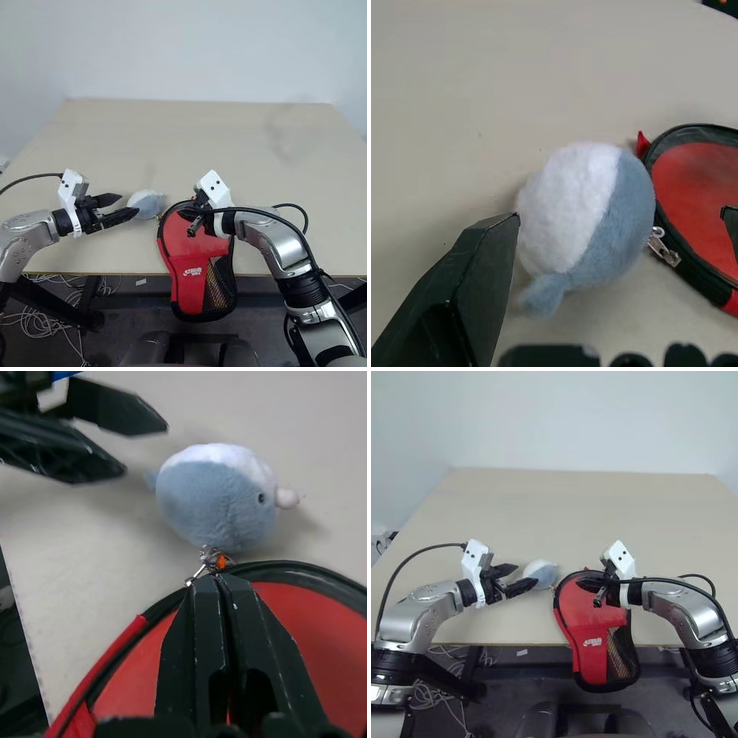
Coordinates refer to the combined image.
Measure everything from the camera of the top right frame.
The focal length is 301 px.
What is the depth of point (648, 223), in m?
0.140
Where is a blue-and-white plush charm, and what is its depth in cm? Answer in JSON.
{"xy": [585, 215], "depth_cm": 12.1}
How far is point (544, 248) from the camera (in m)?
0.123
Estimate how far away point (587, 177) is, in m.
0.126
